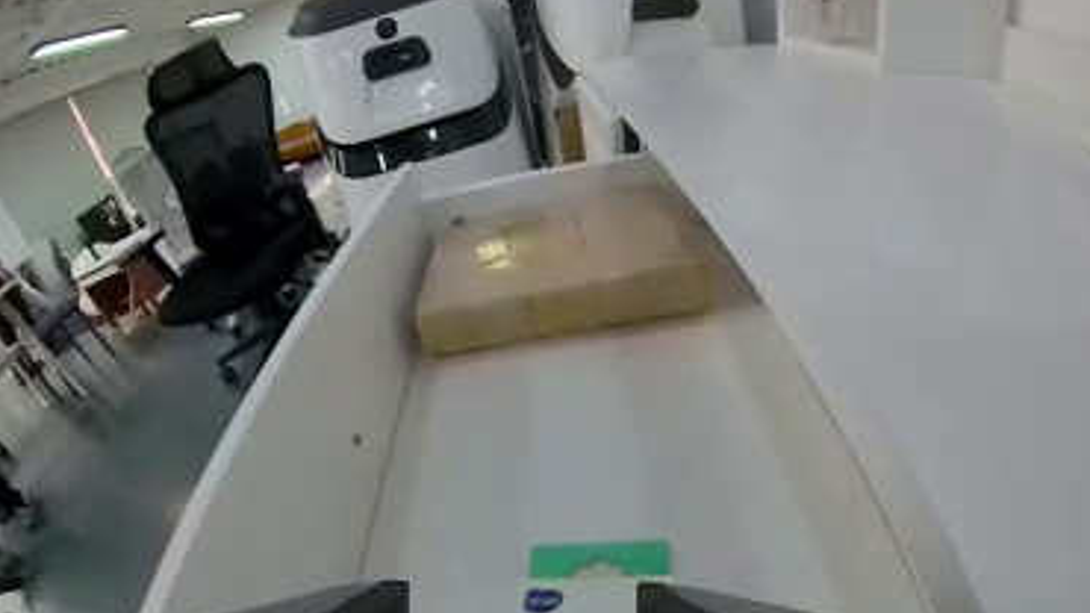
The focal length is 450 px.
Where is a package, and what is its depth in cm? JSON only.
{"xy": [602, 260], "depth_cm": 32.6}
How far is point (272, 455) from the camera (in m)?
0.18
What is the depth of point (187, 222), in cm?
137.5
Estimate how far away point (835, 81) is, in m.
0.39
